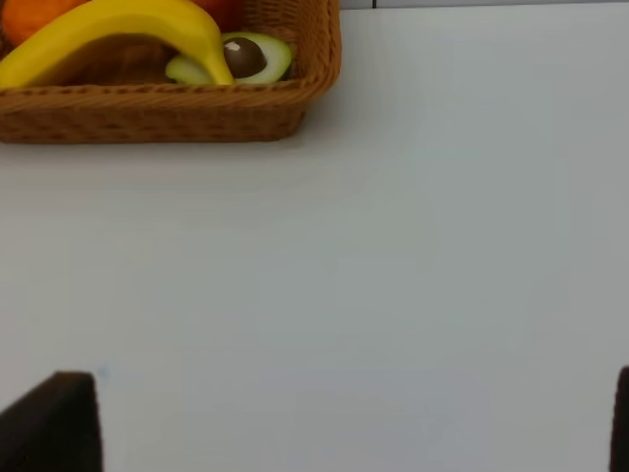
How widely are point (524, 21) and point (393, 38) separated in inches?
4.43

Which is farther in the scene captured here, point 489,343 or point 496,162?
point 496,162

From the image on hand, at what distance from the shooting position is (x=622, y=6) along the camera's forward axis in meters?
0.615

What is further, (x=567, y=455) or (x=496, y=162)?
(x=496, y=162)

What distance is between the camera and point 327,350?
399 millimetres

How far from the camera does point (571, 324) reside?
40.7cm

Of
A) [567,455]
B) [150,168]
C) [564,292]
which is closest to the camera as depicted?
[567,455]

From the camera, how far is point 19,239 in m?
0.457

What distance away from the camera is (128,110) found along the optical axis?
456 millimetres

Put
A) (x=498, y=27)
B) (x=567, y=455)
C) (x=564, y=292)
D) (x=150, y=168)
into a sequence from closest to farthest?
(x=567, y=455) → (x=564, y=292) → (x=150, y=168) → (x=498, y=27)

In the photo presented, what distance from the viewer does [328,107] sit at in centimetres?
53.6

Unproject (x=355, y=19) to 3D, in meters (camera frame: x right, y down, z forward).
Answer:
(0.034, -0.181, 0.609)

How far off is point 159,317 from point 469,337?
0.572 ft

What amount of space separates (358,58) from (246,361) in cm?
28.3

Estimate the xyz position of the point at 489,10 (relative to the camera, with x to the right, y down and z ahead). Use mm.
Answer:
(149, -192, 615)

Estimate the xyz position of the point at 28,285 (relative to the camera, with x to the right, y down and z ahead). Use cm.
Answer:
(-16.6, 2.8, 43.3)

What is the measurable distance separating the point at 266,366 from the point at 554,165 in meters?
0.242

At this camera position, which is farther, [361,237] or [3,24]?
[3,24]

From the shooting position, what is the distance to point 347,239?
451 mm

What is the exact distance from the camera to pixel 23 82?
19.62 inches

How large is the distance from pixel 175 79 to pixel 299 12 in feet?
0.397

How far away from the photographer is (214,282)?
431mm

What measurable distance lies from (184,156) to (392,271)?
170 millimetres
